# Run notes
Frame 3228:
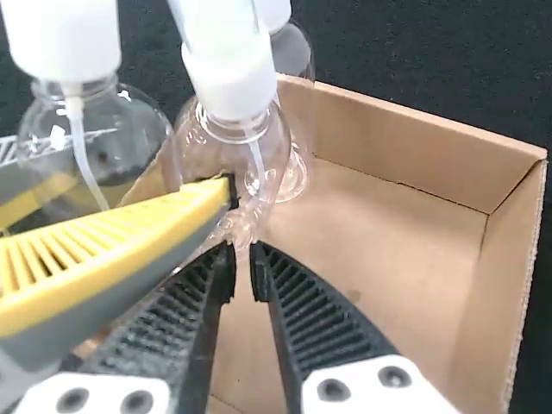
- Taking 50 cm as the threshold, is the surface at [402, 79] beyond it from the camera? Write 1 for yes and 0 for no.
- 0
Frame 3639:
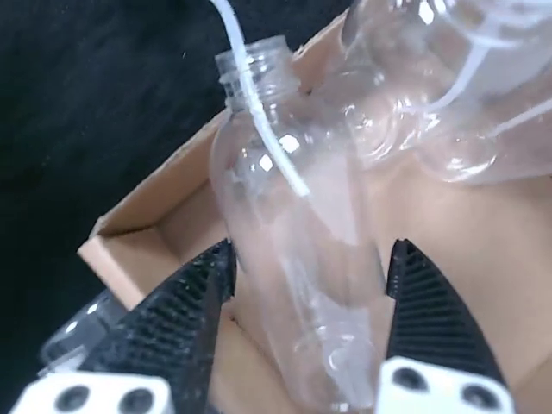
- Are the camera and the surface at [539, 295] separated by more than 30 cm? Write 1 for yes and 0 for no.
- 0
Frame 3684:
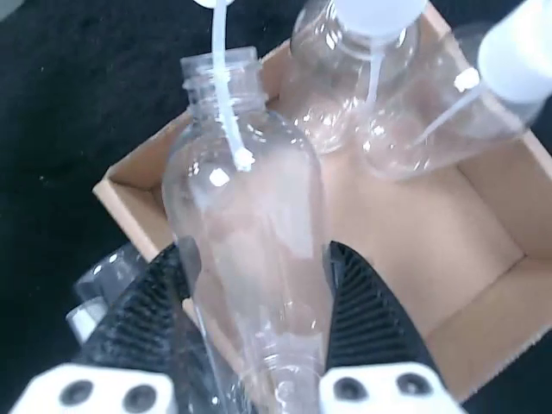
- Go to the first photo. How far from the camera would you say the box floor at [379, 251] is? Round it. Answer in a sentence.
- It's about 20 cm away.
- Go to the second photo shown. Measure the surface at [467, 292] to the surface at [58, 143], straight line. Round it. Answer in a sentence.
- It comes to 18 cm.
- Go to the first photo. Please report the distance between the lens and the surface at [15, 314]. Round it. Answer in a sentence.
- I'd say 8 cm.
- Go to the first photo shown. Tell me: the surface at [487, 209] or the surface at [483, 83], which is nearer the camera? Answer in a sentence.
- The surface at [487, 209] is closer to the camera.
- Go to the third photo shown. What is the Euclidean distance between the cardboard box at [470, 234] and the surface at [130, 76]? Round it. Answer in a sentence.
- It's about 20 cm.
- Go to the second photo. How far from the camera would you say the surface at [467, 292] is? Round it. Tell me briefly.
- Close to 16 cm.
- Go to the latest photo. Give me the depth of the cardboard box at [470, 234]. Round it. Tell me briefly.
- Depth: 21 cm.
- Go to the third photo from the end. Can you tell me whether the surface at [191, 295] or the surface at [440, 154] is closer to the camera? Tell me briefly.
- The surface at [191, 295], it seems.
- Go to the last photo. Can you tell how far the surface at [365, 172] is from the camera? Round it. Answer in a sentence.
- The camera is 21 cm from the surface at [365, 172].
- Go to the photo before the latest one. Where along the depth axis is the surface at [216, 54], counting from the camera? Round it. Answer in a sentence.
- The camera is 16 cm from the surface at [216, 54].
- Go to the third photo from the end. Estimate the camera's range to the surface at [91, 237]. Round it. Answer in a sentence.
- It's about 10 cm away.
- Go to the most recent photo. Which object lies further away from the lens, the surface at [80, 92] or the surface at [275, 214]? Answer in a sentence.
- I think the surface at [80, 92].
